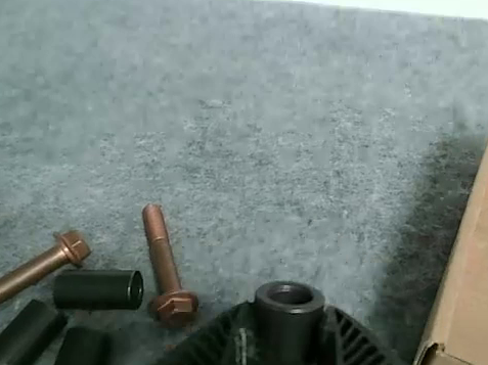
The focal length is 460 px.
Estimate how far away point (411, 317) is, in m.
0.208
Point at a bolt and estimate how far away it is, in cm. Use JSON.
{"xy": [175, 306], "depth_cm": 19.4}
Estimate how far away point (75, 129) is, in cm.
28.8
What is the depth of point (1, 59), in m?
0.336
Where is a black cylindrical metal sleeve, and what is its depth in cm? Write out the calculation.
Position in the image: (286, 307)
Edges: (253, 351), (316, 358)
Size in pixels = √((316 - 253)² + (358 - 351)²) = 63 px
Actual size ≈ 1.7 cm
Distance = focal length · actual size / size in pixels = 460 · 1.7 / 63 = 12.4 cm
